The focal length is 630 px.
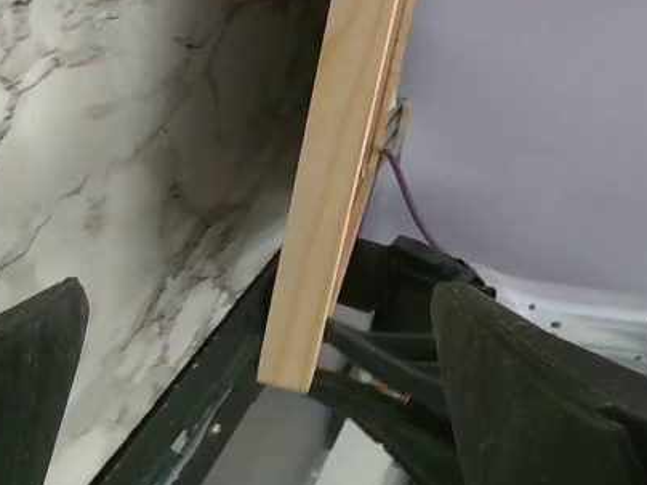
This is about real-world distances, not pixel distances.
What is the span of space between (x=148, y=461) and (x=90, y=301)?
14.4 centimetres

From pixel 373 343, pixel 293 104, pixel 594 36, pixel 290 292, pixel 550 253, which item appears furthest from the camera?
pixel 550 253

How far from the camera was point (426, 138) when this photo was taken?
0.797 m

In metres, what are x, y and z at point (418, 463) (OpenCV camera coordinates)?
(0.037, 0.086, 0.250)

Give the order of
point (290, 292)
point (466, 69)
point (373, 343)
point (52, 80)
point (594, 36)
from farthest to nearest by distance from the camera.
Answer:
point (466, 69) > point (594, 36) > point (373, 343) > point (290, 292) > point (52, 80)

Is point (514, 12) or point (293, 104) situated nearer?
point (293, 104)

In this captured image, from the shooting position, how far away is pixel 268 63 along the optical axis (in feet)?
1.182

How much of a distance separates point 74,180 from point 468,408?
0.541 ft

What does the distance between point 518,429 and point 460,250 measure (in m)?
0.784

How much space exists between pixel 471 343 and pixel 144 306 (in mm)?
216

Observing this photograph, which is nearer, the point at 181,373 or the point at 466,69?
the point at 181,373

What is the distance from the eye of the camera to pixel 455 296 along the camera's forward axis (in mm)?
134

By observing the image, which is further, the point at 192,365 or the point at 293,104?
the point at 293,104

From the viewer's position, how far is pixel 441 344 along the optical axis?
0.473 feet

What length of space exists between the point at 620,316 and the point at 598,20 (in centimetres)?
32.5

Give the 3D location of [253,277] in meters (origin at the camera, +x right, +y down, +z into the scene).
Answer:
(-0.050, 0.025, 0.444)

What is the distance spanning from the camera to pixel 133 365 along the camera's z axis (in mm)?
312

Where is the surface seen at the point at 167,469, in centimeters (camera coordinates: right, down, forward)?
(-9.8, 14.2, 39.1)

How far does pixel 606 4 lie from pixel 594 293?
31.3 cm

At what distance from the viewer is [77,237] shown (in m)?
0.237

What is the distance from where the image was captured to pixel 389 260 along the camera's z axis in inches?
20.82

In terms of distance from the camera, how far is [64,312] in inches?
5.20

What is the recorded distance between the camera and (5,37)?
17.5cm
